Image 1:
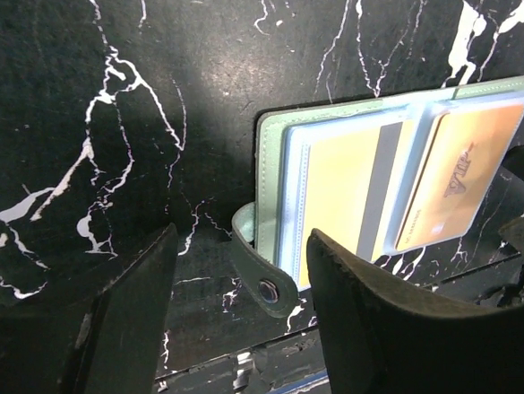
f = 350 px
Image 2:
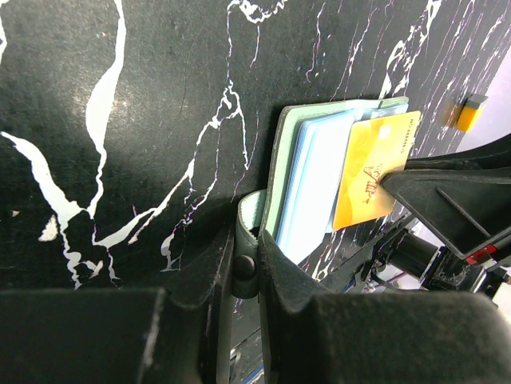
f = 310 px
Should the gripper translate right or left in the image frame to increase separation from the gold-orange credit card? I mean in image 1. Left
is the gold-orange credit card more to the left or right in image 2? Right
